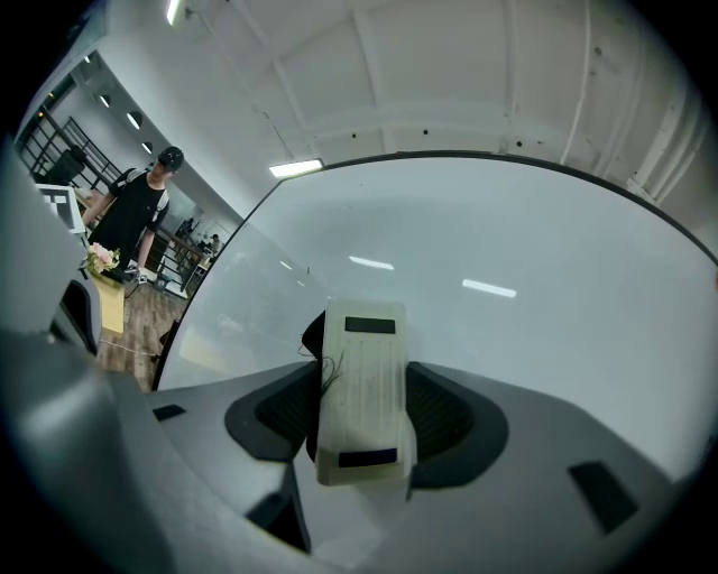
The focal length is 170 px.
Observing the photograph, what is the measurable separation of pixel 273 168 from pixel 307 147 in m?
0.904

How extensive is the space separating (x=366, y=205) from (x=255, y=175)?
186.26 inches

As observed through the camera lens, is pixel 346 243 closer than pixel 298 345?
No

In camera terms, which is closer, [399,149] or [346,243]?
[346,243]

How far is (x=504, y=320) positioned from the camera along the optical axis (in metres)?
0.105

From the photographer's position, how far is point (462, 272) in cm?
13.7

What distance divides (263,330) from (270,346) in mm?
31

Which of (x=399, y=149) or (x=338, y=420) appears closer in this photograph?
(x=338, y=420)

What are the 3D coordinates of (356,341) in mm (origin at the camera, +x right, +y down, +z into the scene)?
(-3, 38, 104)

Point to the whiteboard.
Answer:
(527,335)

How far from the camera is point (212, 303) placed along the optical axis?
30.0 centimetres

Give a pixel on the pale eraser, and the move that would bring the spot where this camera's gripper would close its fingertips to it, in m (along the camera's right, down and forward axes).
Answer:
[361,370], offset (0.008, 0.004, -0.007)

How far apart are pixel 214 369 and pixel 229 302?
0.121 metres

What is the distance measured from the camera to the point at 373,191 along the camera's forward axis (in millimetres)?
251

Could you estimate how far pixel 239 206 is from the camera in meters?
3.520

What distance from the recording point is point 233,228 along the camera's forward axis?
496.7 cm

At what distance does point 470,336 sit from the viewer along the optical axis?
111 mm

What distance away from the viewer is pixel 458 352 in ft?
0.357

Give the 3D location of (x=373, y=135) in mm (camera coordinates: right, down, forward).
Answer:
(183, -2161, 2057)
